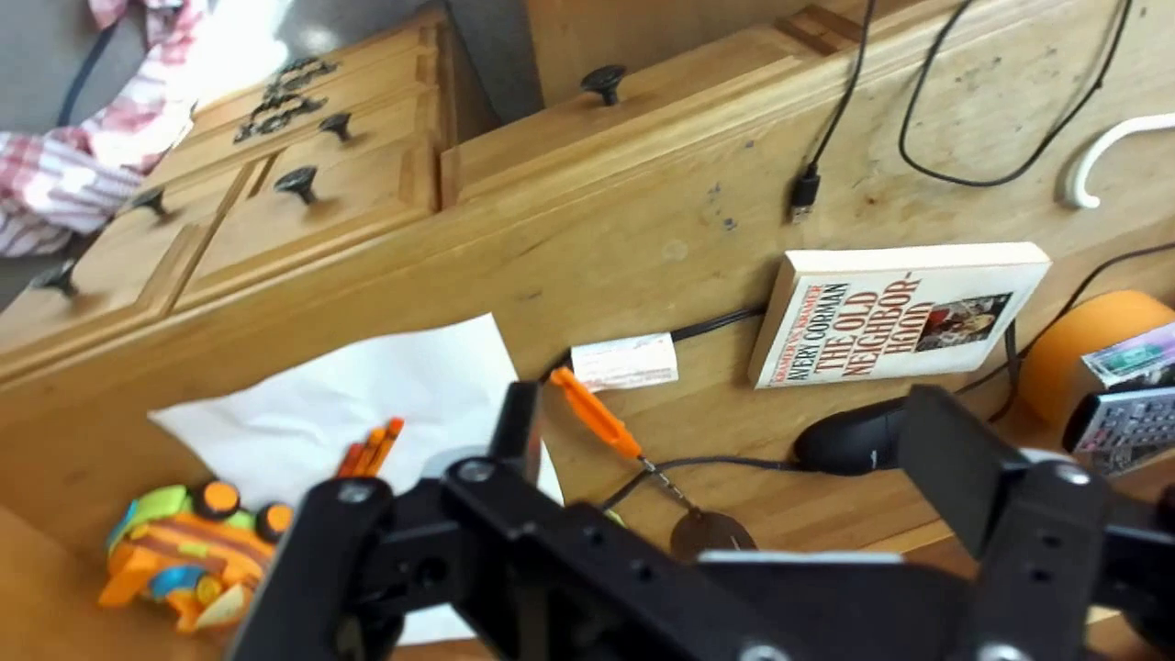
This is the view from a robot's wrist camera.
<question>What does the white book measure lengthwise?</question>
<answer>18.0 cm</answer>
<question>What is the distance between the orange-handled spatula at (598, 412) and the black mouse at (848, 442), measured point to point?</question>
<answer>20.4 cm</answer>
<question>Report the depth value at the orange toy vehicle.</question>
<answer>44.4 cm</answer>
